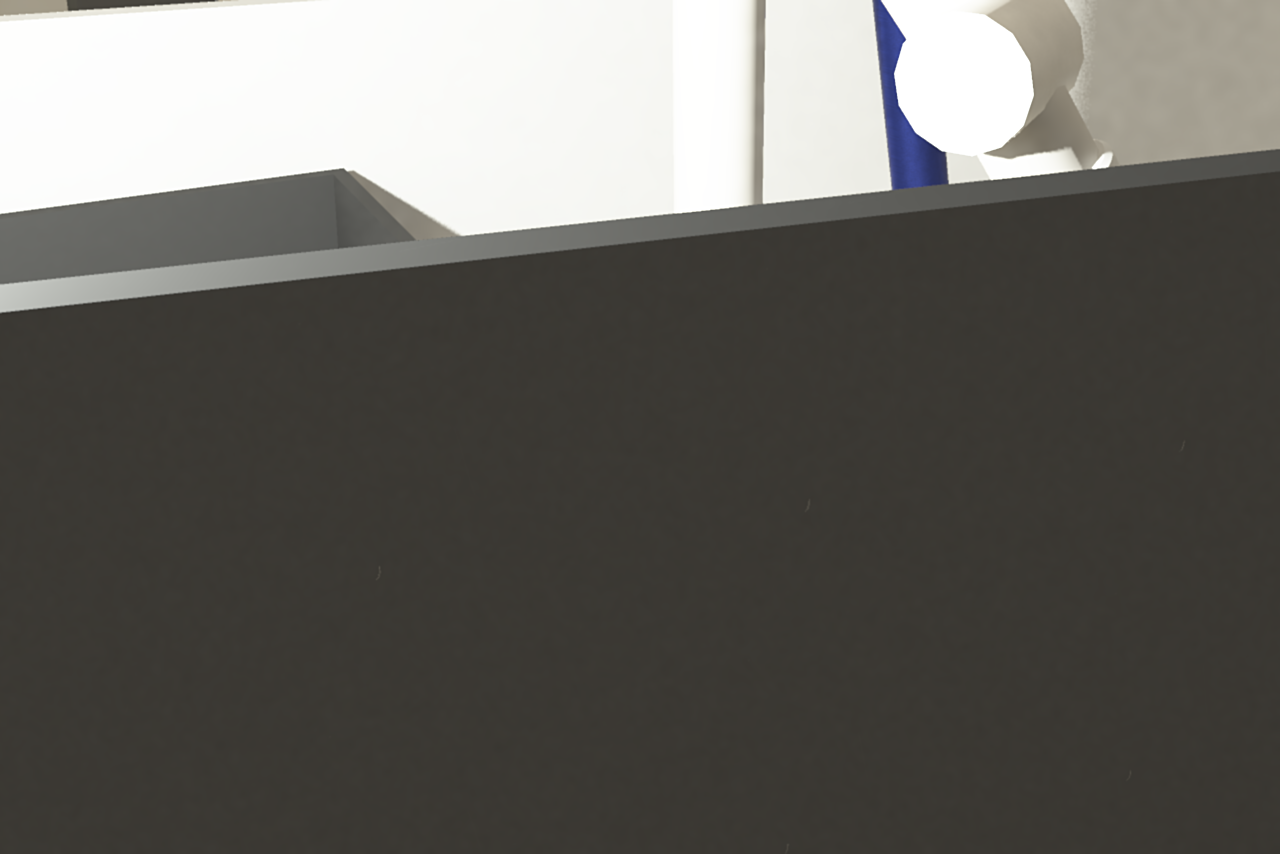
Going by depth from the camera, is the spot at (x=962, y=161) the nearer one relative to the spot at (x=247, y=224)?
A) No B) Yes
Answer: A
Determine the distance from the spot at (x=163, y=213) to the spot at (x=962, y=161).
A) 3.9 ft B) 6.0 ft C) 2.5 ft
Answer: C
What's the z-distance of the spot at (x=982, y=68) from the camera?
A) 3.0 ft B) 2.1 ft
Answer: A
What distance is the spot at (x=163, y=213) from the camera at?
A) 5.0 ft B) 2.6 ft
Answer: A
So how far away from us is the spot at (x=922, y=10) in this picture?
A) 1.5 ft B) 6.4 ft C) 3.1 ft
Answer: C
The spot at (x=45, y=264) is how far from the camera?
A) 4.9 ft B) 2.3 ft
Answer: A
